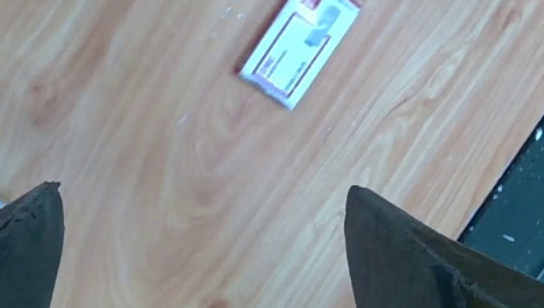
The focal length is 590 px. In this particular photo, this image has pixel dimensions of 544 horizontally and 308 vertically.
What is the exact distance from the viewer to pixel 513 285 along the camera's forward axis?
0.301ft

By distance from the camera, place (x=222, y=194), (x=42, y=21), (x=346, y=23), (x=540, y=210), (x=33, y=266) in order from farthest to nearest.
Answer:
(x=540, y=210)
(x=222, y=194)
(x=346, y=23)
(x=42, y=21)
(x=33, y=266)

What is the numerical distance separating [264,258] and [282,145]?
74 mm

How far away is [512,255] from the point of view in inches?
16.40

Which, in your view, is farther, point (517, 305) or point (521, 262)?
point (521, 262)

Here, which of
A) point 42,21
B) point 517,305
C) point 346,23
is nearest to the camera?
point 517,305

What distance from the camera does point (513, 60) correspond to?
0.382m

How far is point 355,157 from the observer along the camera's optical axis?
37.5cm

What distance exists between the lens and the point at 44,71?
317mm

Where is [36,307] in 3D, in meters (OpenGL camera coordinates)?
(-0.050, -0.032, -0.120)

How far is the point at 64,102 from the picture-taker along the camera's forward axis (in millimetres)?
325

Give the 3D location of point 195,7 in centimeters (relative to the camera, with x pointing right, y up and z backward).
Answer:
(-4.4, 8.3, -32.8)

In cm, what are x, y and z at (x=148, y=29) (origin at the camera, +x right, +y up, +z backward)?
(-7.0, 7.1, -32.5)

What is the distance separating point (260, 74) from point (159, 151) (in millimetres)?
75

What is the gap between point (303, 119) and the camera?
361mm

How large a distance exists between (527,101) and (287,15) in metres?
0.170

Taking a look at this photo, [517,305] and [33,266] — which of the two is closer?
[517,305]

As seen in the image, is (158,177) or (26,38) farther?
(158,177)

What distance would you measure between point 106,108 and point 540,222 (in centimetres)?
29.4

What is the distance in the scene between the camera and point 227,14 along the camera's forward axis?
1.094ft

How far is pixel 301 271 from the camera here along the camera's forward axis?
1.269ft

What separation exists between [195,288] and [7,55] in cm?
18.1

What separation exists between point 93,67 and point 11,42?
4.6 cm
